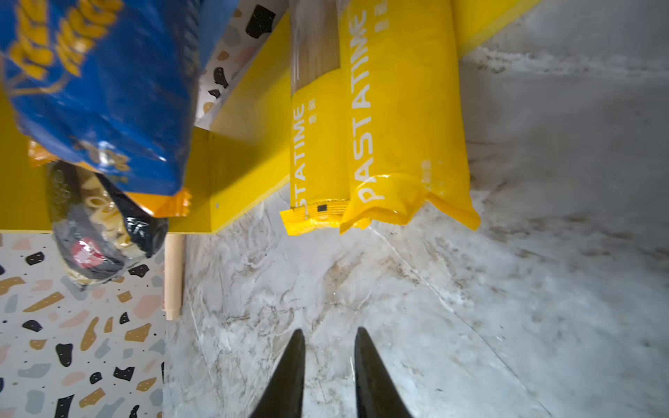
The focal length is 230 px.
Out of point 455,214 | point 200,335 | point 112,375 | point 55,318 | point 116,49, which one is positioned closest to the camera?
point 116,49

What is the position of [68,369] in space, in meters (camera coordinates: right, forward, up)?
(-0.583, 0.525, -0.342)

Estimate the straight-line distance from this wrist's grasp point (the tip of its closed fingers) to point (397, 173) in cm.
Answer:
8.7

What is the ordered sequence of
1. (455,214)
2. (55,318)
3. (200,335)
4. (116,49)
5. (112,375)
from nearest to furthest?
1. (116,49)
2. (455,214)
3. (200,335)
4. (55,318)
5. (112,375)

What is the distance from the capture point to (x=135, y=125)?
0.256 feet

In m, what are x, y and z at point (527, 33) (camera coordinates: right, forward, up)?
(0.115, 0.136, 0.095)

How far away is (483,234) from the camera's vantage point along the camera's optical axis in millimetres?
145

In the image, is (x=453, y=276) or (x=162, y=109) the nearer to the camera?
(x=162, y=109)

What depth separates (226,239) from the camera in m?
0.40

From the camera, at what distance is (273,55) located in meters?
0.32

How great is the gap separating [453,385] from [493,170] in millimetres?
129

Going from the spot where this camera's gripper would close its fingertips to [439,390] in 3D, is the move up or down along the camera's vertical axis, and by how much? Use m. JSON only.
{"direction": "down", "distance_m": 0.063}

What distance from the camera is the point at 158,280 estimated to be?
2.182 feet

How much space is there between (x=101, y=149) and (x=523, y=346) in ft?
0.69

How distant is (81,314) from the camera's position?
0.55m

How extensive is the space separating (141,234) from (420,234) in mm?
206

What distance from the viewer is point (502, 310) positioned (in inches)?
5.35

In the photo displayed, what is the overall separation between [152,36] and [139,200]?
0.176ft

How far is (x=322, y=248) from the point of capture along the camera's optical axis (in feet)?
0.79

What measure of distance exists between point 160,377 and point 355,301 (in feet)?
2.39

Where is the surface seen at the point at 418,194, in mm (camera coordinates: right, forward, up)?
(50, 132, 7)

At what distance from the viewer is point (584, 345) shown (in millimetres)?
113

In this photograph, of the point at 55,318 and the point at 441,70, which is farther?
the point at 55,318

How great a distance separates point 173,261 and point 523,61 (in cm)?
62.4

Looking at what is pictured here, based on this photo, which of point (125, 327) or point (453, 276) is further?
point (125, 327)

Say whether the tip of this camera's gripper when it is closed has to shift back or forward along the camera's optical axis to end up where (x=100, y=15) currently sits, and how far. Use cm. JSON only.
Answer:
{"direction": "back", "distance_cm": 2.4}

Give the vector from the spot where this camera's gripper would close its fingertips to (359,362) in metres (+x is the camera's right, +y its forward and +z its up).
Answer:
(0.011, -0.015, 0.001)
